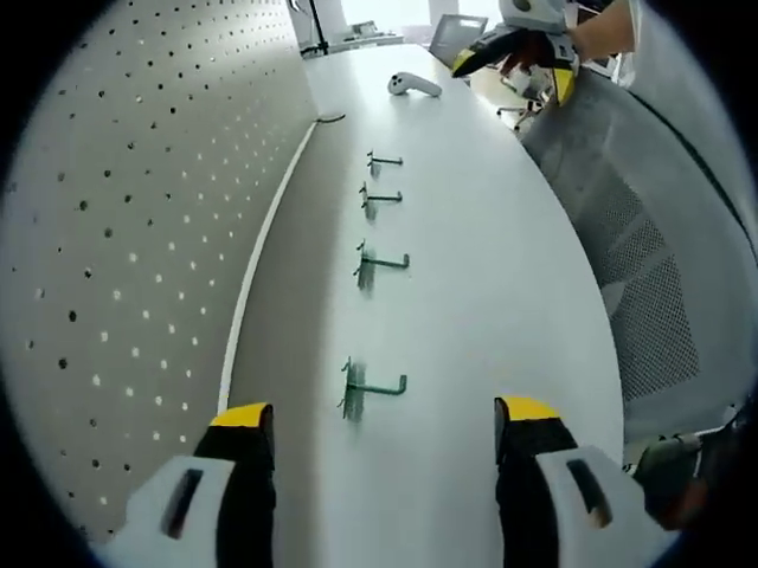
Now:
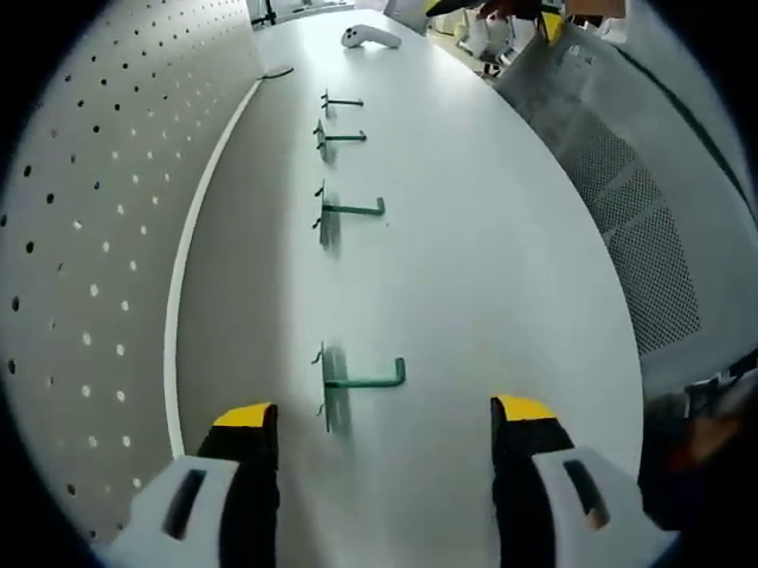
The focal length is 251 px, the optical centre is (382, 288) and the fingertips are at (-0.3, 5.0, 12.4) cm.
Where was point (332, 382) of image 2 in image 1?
[352, 385]
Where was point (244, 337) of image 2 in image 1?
[292, 348]
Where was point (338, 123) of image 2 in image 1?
[380, 182]
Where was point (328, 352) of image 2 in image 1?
[354, 366]
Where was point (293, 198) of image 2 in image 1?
[340, 246]
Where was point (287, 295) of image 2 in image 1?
[329, 321]
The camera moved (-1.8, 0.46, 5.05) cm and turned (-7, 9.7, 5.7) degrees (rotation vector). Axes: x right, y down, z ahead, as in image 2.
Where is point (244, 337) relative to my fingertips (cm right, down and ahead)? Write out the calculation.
Same point in image 1: (292, 348)
Lens distortion: too large to triangulate
Estimated depth ≈ 13.1 cm
Right of the camera ≈ -8.2 cm
Down from the camera ≈ 2.9 cm
Offset = (right, down, depth) − fingertips = (-8.2, 2.9, 13.1) − (-0.3, 5.0, 12.4) = (-7.9, -2.1, 0.7) cm
Between the fingers? no
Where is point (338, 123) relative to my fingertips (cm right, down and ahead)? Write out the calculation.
Same point in image 1: (380, 182)
Lens distortion: too large to triangulate
Estimated depth ≈ 20.3 cm
Right of the camera ≈ -4.3 cm
Down from the camera ≈ -16.1 cm
Offset = (right, down, depth) − fingertips = (-4.3, -16.1, 20.3) − (-0.3, 5.0, 12.4) = (-4.0, -21.1, 7.9) cm
Between the fingers? no
